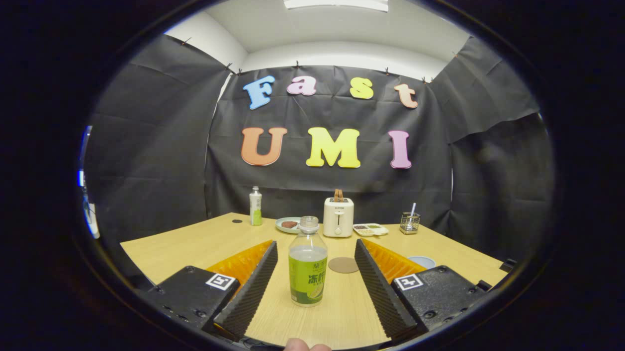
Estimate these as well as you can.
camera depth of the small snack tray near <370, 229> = 65 cm
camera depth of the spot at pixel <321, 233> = 66 cm
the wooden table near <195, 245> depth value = 36 cm
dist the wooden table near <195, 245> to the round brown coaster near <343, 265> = 46 cm
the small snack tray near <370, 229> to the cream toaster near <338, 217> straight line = 19 cm
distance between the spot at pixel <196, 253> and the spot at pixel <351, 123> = 110 cm
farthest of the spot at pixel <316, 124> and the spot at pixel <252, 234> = the spot at pixel <316, 124>
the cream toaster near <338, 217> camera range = 59 cm
